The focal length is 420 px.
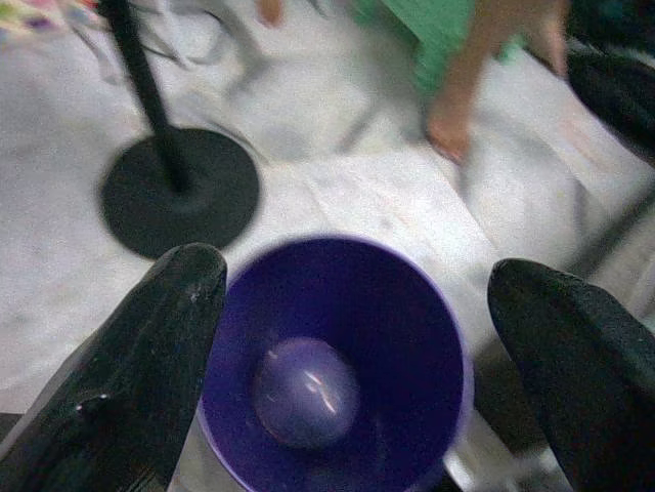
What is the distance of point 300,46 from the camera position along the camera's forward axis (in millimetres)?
959

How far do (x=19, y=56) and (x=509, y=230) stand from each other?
3.511 feet

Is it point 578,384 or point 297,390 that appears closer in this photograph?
point 578,384

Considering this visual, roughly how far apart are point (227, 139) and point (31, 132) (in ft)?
1.233

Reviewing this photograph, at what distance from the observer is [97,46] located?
2.916 ft

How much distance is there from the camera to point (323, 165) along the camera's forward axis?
2.770 ft

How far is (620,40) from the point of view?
101.1 cm

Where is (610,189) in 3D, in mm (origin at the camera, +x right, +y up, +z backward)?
(642, 135, -950)

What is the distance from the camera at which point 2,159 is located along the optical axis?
76.7 cm

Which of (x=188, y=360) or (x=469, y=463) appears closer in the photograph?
(x=188, y=360)

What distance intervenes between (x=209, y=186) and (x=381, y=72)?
1.611 ft

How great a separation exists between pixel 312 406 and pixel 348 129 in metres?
0.556

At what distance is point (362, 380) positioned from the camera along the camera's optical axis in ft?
2.132

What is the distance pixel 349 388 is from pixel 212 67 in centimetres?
72.0

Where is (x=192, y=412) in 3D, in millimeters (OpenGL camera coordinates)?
(-28, -33, -84)

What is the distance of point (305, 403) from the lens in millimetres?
643

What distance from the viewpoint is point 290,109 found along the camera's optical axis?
884 mm

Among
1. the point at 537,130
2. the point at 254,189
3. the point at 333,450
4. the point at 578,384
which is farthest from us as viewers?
the point at 537,130

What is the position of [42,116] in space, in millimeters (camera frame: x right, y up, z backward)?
(-567, 259, -813)

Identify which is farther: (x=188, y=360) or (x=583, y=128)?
(x=583, y=128)

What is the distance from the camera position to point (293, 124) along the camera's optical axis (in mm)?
870

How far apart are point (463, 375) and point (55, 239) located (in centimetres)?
68.0

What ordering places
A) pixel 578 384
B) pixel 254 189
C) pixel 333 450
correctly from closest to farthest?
pixel 578 384 → pixel 333 450 → pixel 254 189
